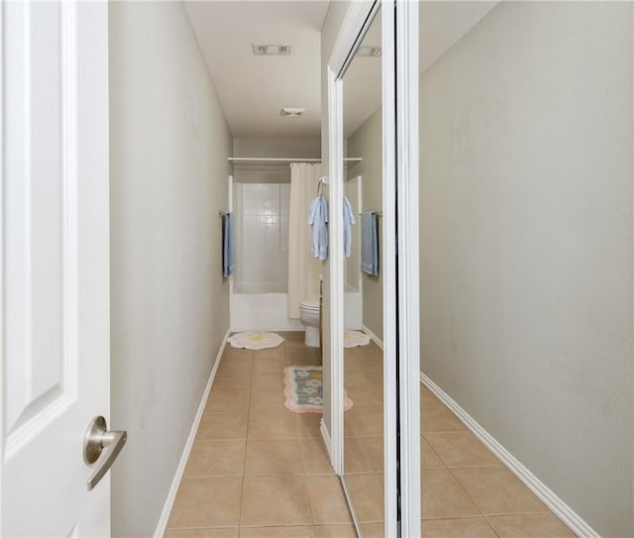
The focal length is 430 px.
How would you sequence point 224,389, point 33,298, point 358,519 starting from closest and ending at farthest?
point 33,298 → point 358,519 → point 224,389

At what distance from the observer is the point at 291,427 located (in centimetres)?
267

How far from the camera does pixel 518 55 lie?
65 centimetres

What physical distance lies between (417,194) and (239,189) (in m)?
4.97

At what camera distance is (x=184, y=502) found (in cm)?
189

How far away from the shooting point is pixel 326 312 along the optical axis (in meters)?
2.37

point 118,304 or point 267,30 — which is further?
point 267,30

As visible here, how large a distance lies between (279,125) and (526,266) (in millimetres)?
4668

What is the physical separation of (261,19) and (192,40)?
438mm

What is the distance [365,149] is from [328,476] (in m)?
1.57

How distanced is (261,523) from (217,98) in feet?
11.1

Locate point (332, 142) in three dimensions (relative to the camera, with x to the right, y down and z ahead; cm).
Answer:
(8, -64, 215)

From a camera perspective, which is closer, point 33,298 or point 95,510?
point 33,298

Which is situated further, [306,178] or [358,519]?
[306,178]

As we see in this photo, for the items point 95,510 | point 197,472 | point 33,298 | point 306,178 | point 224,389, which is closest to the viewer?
point 33,298

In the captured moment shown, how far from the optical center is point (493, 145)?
2.33ft

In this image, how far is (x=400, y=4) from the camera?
114cm

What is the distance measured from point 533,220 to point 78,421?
0.74 meters

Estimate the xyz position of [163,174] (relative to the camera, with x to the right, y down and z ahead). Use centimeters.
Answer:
(-65, -40, 182)

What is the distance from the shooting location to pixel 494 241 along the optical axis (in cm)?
73

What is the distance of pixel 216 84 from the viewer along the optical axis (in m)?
3.59

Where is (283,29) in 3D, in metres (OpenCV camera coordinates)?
(-0.20, -1.48, 2.64)

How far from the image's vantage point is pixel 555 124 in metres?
0.57
